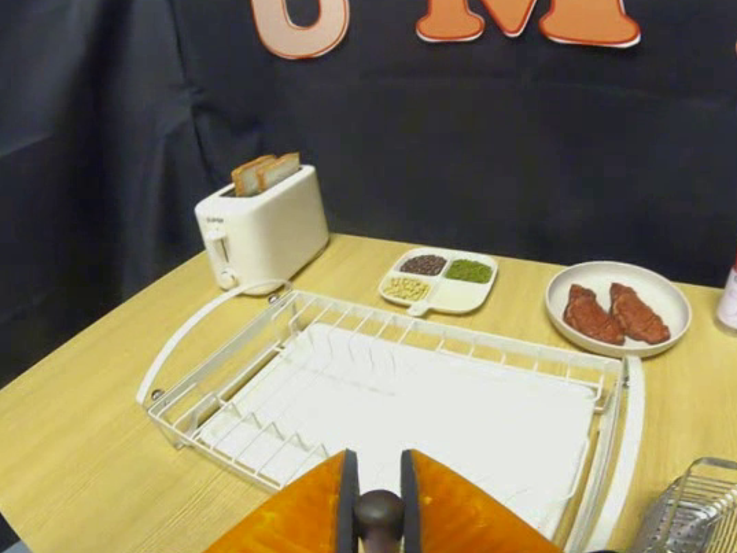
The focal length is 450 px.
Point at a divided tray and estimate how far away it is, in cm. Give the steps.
Pixel: (441, 283)
Edges: (380, 281), (494, 281)
Apparent span = 494 - 380 = 114 px
True span ≈ 15.5 cm
Depth = focal length * true span / apparent span = 450 * 15.5 / 114 = 61.2 cm
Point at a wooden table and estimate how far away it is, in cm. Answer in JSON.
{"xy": [73, 461], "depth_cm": 34.4}
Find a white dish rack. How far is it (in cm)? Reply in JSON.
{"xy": [251, 364], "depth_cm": 46.6}
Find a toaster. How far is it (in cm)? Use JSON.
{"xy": [262, 231], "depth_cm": 57.4}
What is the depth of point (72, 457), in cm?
35.0
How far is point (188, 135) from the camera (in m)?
0.942
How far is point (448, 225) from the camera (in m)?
0.806
